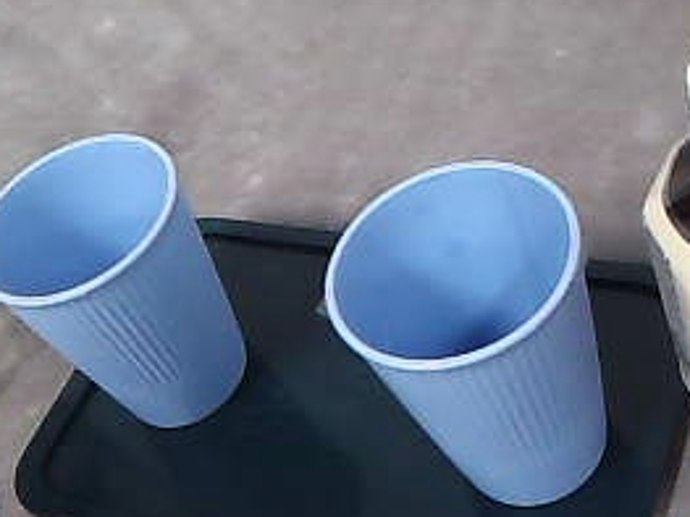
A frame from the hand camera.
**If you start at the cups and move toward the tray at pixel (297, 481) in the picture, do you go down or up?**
down

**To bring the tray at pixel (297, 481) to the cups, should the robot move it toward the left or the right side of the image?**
left

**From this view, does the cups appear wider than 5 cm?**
Yes

